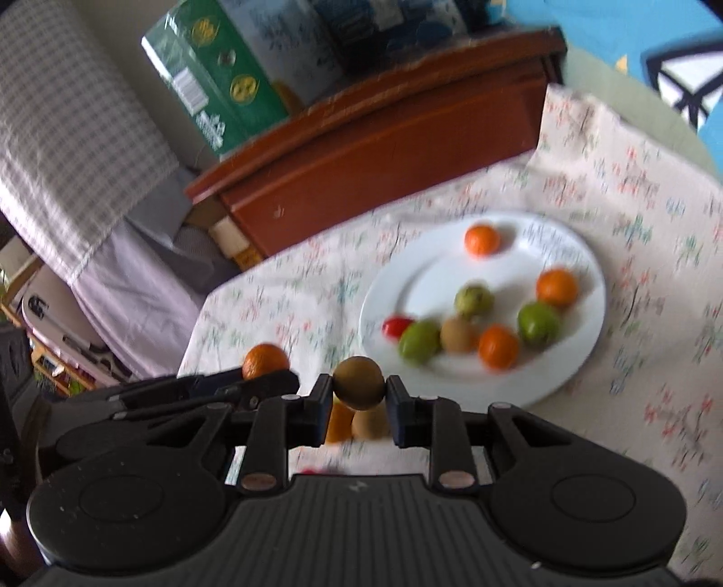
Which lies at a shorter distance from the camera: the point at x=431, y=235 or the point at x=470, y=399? The point at x=470, y=399
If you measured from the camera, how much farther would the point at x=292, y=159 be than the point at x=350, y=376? 22.4cm
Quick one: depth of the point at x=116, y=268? 53.6cm
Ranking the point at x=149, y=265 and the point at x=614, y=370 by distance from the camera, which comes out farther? The point at x=149, y=265
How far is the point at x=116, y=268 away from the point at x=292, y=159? 44.0cm
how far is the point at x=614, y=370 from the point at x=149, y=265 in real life 68.4cm
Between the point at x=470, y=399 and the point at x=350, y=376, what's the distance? 10.5cm
